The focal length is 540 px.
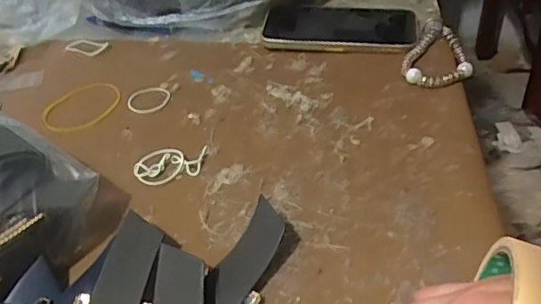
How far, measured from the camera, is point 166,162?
43.2 cm

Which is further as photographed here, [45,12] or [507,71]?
[507,71]

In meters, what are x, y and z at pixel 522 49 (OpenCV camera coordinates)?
(0.828, -0.337, 1.776)

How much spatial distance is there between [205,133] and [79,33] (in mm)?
269

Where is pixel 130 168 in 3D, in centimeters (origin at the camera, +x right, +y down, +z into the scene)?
(-11.2, 1.3, 43.1)

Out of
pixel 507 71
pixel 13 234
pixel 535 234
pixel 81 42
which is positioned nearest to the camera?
pixel 13 234

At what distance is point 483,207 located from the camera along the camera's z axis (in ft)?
1.212

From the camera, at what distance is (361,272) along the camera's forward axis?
0.339 metres

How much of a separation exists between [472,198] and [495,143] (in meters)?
0.905

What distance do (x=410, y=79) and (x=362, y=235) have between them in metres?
0.192

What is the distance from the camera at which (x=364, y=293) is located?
328 millimetres

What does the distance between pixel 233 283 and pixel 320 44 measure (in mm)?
291

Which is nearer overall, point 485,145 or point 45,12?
point 45,12

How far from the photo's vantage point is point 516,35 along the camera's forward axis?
1737 mm

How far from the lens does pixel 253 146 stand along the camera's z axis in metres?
0.444

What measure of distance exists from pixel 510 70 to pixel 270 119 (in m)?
1.538

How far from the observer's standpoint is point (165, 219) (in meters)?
0.387

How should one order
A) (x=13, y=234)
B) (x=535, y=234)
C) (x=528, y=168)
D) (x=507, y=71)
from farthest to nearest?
(x=507, y=71) > (x=528, y=168) > (x=535, y=234) > (x=13, y=234)

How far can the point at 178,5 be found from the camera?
586 millimetres

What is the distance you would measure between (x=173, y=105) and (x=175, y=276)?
0.212m

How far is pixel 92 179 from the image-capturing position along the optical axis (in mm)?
378

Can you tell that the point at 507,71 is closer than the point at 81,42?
No

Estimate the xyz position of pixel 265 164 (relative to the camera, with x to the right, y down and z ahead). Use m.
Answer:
(-0.004, 0.010, 0.422)
